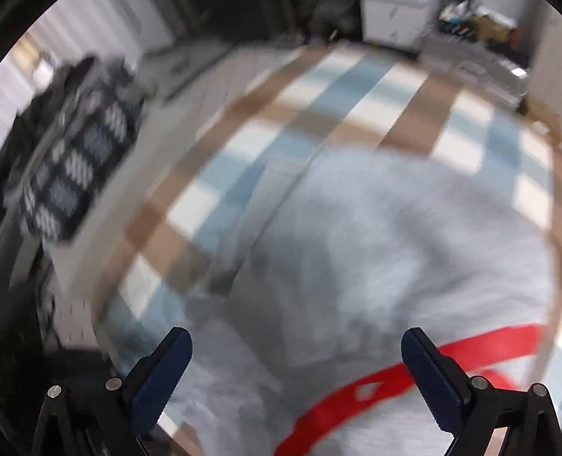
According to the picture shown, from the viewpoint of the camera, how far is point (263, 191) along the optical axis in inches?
10.80

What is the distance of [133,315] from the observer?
0.832ft

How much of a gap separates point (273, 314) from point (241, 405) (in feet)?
0.311

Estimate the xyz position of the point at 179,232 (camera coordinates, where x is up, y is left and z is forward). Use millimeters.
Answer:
(-3, 122, 284)

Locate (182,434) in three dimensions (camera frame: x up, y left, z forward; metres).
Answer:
(-0.213, 0.112, 0.184)

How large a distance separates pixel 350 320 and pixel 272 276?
0.272 feet

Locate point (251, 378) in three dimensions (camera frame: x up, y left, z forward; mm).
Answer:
(-135, 29, 197)

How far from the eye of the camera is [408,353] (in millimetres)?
98

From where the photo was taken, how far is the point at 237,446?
168mm

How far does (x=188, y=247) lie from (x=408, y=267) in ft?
0.754

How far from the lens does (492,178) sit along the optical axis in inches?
8.85

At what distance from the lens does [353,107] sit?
1.019ft

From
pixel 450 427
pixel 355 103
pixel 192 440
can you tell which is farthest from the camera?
pixel 355 103

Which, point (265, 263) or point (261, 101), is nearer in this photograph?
point (265, 263)

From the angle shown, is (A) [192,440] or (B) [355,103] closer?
(A) [192,440]

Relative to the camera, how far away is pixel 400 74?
1.089 ft

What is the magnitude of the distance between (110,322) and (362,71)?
0.532 metres

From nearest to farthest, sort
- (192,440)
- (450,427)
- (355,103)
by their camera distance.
(450,427) < (192,440) < (355,103)

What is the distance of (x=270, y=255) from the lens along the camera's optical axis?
24.0cm

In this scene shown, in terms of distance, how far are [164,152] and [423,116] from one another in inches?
15.02

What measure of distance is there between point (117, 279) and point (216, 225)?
6.41 inches

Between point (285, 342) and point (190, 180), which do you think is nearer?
point (285, 342)

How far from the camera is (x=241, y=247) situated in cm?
25.4
